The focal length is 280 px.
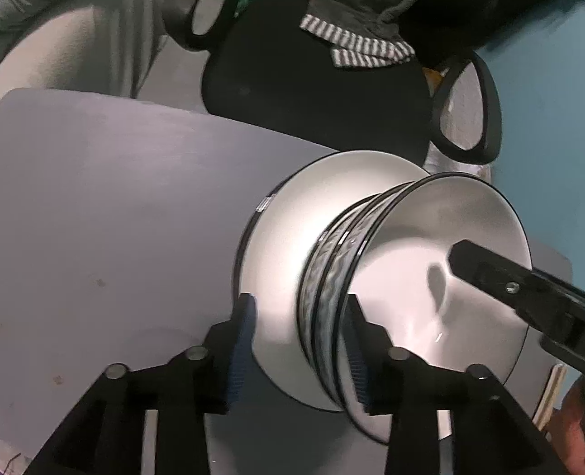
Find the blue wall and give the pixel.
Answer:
(569, 105)

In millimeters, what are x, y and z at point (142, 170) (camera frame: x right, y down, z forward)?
(-105, -46, 169)

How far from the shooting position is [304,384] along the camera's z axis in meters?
0.144

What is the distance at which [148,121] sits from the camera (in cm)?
17.0

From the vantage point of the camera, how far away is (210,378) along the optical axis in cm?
7.2

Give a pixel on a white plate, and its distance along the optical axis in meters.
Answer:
(297, 214), 0.143 meters

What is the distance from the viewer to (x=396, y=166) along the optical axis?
16.1 cm

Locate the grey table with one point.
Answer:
(94,218)

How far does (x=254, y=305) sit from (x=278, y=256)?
0.030 metres

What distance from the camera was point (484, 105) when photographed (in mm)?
367

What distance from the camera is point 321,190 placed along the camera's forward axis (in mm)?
146

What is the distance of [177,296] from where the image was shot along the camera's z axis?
175 millimetres

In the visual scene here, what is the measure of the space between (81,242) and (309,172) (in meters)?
0.164

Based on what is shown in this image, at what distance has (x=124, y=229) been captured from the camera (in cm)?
16.5

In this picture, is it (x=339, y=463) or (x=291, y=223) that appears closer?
(x=291, y=223)

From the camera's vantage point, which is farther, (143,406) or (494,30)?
(494,30)

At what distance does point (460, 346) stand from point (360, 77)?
519mm

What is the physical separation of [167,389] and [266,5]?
63.0 centimetres

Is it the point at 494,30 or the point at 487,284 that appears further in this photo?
the point at 494,30

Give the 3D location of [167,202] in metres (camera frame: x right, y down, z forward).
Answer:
(-0.085, -0.024, 0.174)
